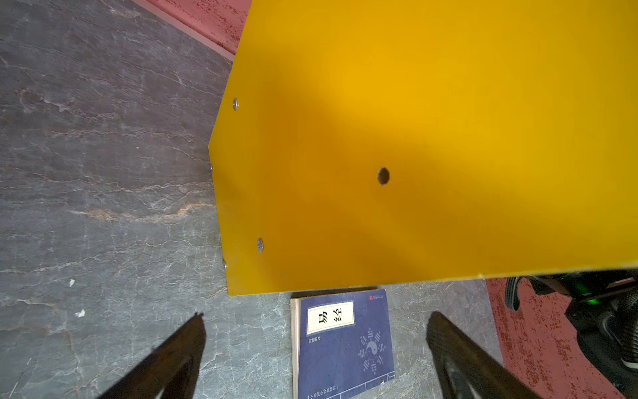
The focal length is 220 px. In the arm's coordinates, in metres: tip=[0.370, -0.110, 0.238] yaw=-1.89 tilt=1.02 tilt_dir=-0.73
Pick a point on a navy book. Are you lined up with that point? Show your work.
Navy book: pixel (342, 341)
Spot straight below the gripper: (209, 317)
Gap right in the image ≈ 0.195 m
Gap up in the image ≈ -0.035 m
Image right, in the arm's axes = (cos(yaw), sin(yaw)) = (cos(-1.89), sin(-1.89)) = (-0.314, -0.949)
Image up, in the arm's axes = (-sin(yaw), cos(yaw)) = (0.949, -0.314)
Move = gap right · image right + gap up · image up = 0.195 · (-0.314, -0.949) + (-0.035) · (0.949, -0.314) = (-0.094, -0.174) m
Target = tip + move = (0.370, -0.110) + (-0.094, -0.174) = (0.276, -0.284) m
Distance to move = √((-0.094)² + (-0.174)²) = 0.198 m
Lined up (within 0.02 m)? 0.198 ≥ 0.02, so no
